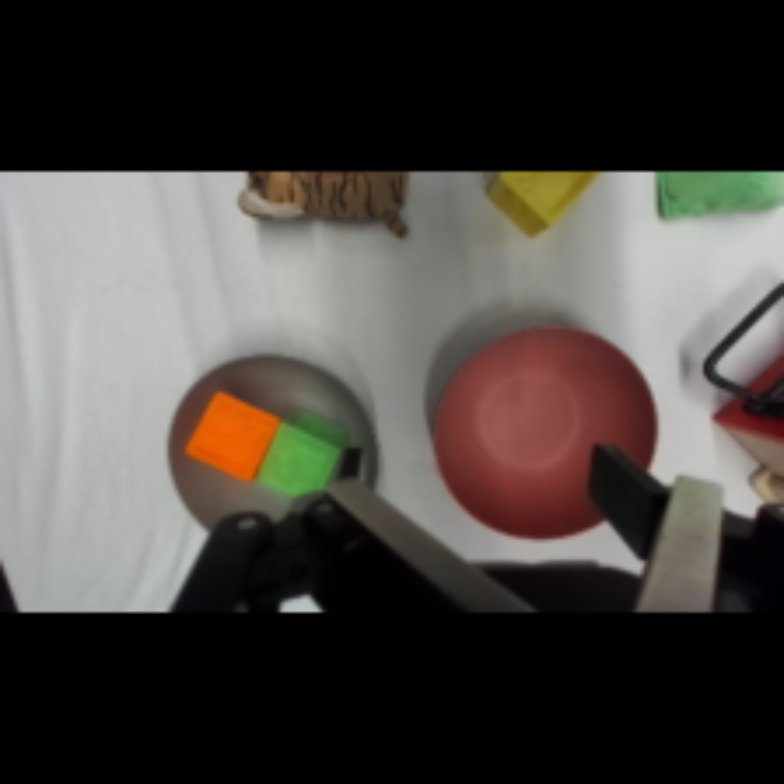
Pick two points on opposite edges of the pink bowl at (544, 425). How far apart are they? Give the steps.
True size ~ 17.5 cm
Opposite edges: (467, 509), (620, 355)
Apparent size = sqrt((620 - 467)**2 + (509 - 355)**2) = 217 px
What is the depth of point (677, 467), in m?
0.40
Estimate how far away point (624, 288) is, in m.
0.37
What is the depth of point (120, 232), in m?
0.38
